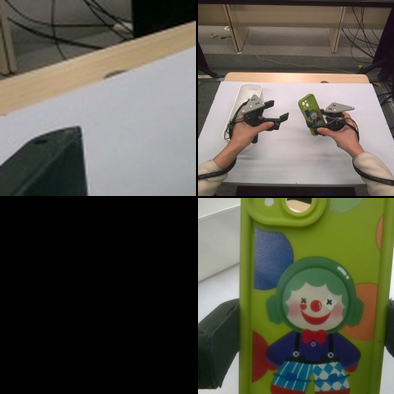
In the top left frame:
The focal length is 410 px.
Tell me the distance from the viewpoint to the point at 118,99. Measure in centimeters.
44.3 centimeters.
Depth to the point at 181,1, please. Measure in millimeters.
1450 millimeters.
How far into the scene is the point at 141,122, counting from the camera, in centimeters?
40.6 centimeters.
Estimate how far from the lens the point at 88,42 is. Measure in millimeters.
2040 millimeters.
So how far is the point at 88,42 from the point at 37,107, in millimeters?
1625 millimeters.
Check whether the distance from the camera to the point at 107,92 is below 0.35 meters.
No.
